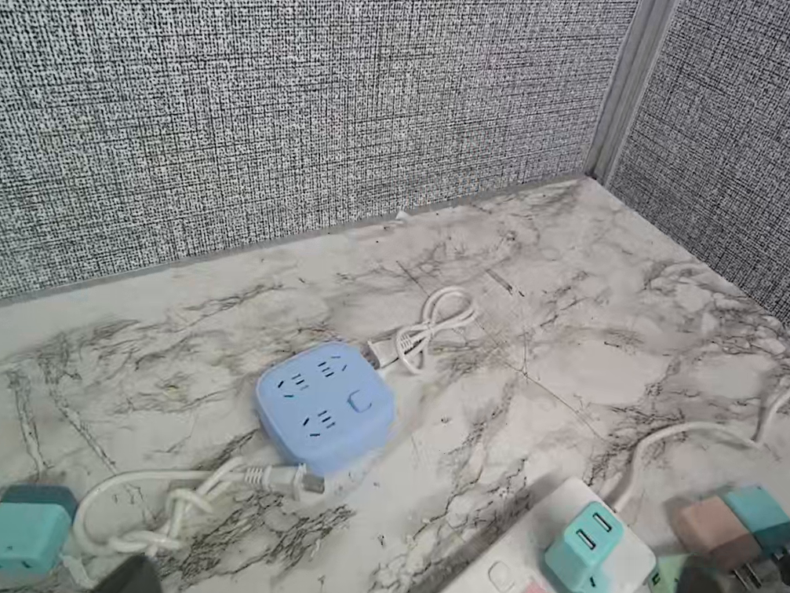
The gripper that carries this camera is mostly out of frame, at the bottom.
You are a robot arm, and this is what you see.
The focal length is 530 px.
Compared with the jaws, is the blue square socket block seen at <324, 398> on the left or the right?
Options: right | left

left

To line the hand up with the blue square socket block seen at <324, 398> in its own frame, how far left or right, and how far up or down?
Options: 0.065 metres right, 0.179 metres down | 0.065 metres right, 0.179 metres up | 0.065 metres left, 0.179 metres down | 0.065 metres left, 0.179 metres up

0.065 metres left, 0.179 metres down

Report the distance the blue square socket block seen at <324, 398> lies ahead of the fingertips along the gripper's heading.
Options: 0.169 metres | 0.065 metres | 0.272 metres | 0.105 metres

0.272 metres

